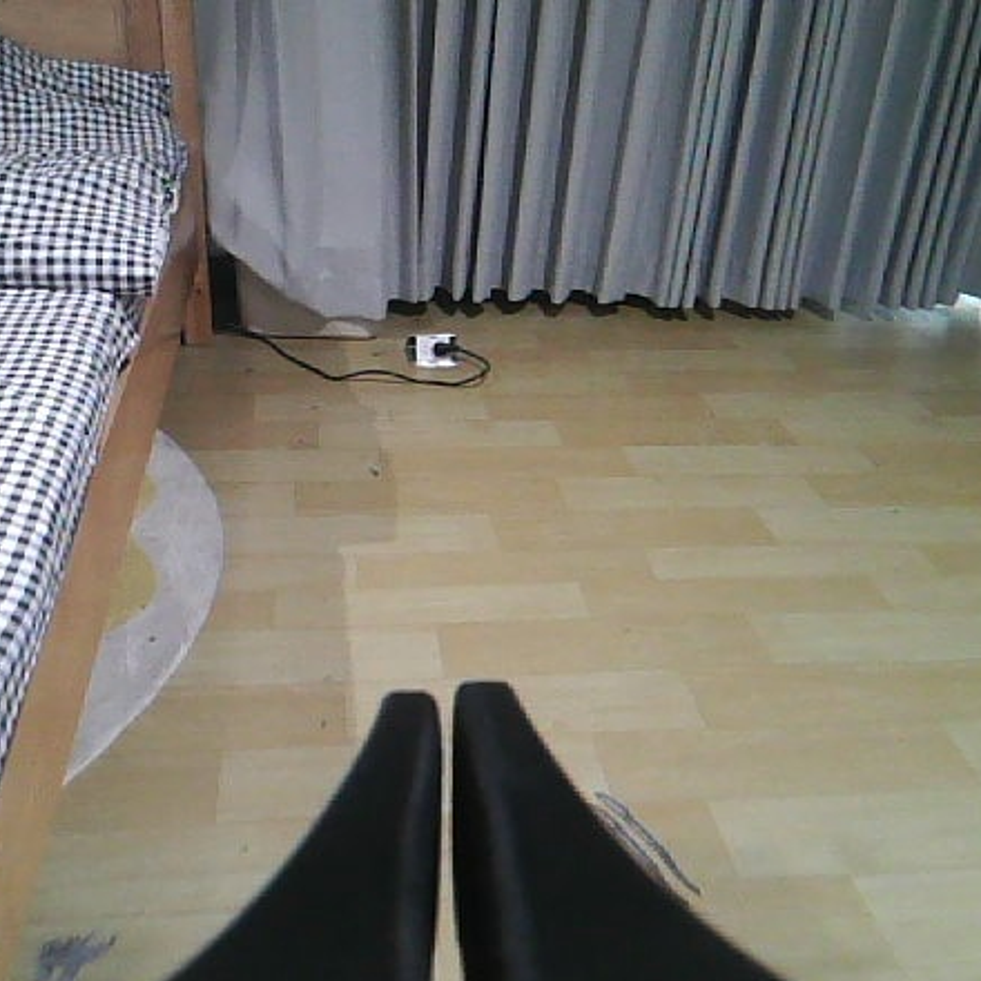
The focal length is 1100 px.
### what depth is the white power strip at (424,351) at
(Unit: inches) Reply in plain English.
The image puts the white power strip at (424,351) at a depth of 100.0 in.

